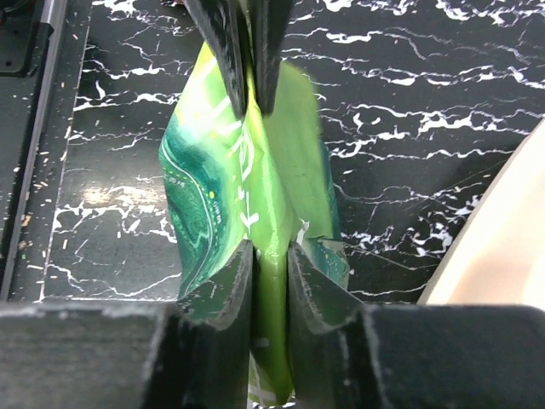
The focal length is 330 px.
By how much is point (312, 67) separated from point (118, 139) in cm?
22.6

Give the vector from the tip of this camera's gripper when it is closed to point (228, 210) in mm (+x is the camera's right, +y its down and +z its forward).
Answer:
(-25, -18, 42)

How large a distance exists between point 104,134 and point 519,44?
0.49 metres

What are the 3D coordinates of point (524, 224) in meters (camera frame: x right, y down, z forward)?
(0.174, 0.011, 0.231)

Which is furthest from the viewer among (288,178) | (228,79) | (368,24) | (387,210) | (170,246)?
(368,24)

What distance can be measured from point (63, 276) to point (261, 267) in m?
0.26

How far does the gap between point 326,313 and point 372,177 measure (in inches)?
11.59

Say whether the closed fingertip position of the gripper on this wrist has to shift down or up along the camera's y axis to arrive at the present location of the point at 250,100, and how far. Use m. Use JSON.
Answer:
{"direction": "up", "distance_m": 0.067}

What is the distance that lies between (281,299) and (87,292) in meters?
0.25

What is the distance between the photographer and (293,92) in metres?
0.19

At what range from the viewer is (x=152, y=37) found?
0.38 m

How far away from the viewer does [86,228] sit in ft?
1.05

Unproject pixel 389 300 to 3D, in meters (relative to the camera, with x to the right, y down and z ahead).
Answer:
(0.108, 0.088, 0.317)

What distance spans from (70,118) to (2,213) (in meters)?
0.12

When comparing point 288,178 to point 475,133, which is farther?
point 475,133

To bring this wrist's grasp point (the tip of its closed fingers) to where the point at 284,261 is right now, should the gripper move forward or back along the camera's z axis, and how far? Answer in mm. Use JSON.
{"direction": "back", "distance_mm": 19}

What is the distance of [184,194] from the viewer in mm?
226

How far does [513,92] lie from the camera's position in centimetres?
38.4

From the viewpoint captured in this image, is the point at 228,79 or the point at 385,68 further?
the point at 385,68

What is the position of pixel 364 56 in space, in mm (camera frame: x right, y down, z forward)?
(104, -176, 386)

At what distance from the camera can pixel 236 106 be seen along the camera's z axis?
6.04 inches

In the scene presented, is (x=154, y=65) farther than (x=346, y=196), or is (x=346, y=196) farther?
(x=154, y=65)

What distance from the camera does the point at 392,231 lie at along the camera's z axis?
0.33 metres

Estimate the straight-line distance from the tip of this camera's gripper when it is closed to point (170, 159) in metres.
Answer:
0.10

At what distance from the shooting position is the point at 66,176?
0.33 metres

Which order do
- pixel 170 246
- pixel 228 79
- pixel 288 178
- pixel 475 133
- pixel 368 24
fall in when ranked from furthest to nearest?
pixel 368 24
pixel 475 133
pixel 170 246
pixel 288 178
pixel 228 79

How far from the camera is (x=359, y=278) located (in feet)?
1.05
